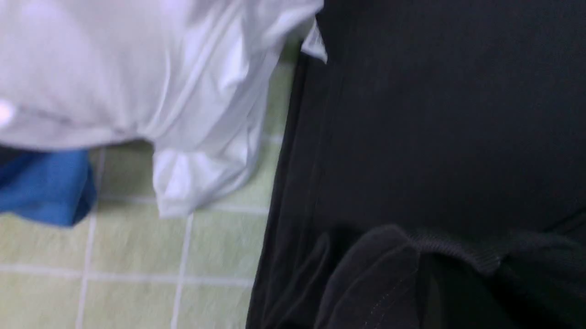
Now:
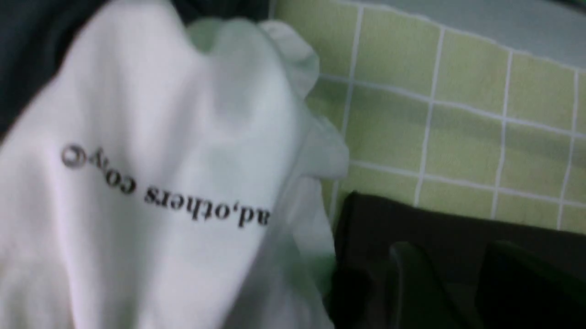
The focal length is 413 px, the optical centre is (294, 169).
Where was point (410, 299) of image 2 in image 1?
on the gripper
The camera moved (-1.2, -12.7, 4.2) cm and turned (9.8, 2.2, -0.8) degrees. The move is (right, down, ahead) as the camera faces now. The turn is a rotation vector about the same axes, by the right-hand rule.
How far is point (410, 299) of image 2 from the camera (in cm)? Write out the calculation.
Same point in image 1: it moves with the camera, so can't triangulate
Depth by eye ≈ 8.8 cm
